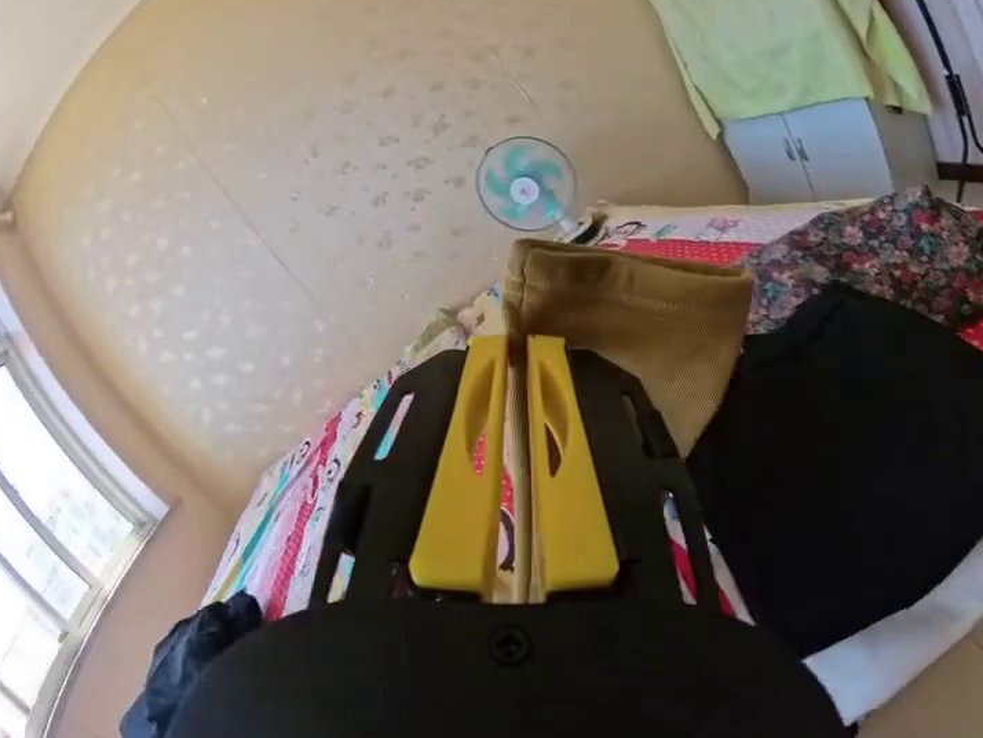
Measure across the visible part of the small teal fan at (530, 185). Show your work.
Real span ≈ 37.4 cm
Edges: (477, 185), (576, 185)
Span in the image = 576 - 477 = 99 px
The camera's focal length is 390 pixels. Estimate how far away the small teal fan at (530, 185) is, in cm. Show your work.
Distance = focal length × real span / span in the image = 390 × 37.4 / 99 = 147.3 cm
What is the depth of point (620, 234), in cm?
120.8
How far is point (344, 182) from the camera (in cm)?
148.0
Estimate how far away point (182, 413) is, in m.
1.602
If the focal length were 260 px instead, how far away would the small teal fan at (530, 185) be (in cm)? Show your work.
Distance = focal length × real span / span in the image = 260 × 37.4 / 99 = 98.2 cm
